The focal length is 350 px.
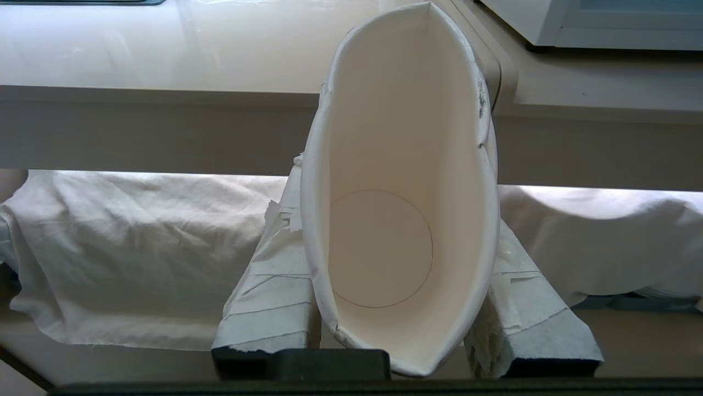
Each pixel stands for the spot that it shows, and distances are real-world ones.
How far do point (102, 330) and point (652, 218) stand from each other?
100.7cm

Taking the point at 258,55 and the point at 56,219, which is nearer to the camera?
the point at 258,55

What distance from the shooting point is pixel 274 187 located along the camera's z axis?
666mm

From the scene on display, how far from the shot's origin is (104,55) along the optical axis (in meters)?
0.39

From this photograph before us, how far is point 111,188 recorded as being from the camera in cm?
67.2

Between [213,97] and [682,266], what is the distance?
801 millimetres

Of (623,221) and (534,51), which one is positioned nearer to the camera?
(534,51)

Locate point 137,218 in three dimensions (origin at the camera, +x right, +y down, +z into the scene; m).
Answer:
(-0.394, 0.035, 0.648)

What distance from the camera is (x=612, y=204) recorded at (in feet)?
1.98

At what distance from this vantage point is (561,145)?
365 millimetres

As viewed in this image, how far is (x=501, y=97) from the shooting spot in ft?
1.06

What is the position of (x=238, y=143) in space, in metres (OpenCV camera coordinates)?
(-0.120, -0.058, 0.370)

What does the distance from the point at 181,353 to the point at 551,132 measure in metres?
0.75

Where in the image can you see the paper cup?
[401,181]

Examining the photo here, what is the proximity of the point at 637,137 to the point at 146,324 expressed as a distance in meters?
0.81

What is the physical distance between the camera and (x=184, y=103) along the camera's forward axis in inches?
13.28

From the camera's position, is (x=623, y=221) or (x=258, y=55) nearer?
(x=258, y=55)

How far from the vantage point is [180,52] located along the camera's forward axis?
39.7 cm
